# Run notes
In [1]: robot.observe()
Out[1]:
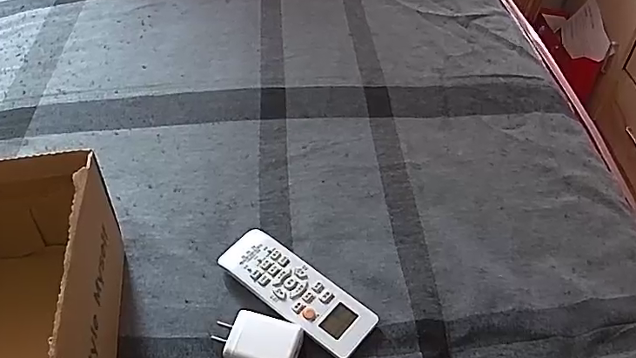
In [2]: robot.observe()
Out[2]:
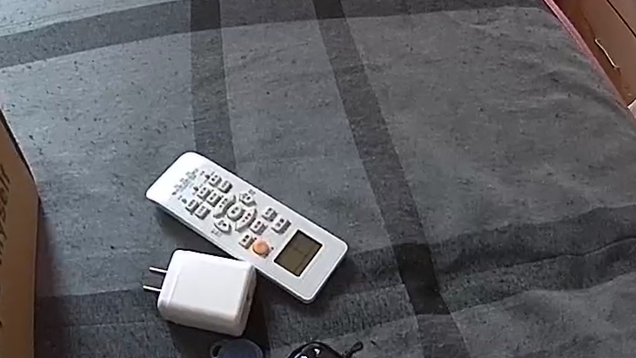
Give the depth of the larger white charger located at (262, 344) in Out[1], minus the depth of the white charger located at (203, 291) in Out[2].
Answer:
3.0 in
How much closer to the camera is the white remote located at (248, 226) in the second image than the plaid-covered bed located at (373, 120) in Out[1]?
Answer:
8.6 in
